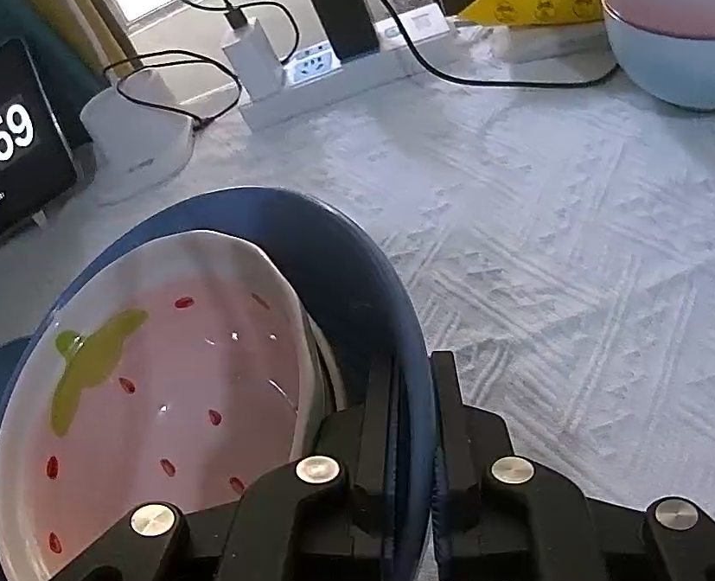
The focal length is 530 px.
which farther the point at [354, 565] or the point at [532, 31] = point at [532, 31]
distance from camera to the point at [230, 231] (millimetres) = 167
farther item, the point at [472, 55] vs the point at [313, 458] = point at [472, 55]
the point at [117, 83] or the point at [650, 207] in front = point at [650, 207]
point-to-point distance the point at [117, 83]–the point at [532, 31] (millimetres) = 367
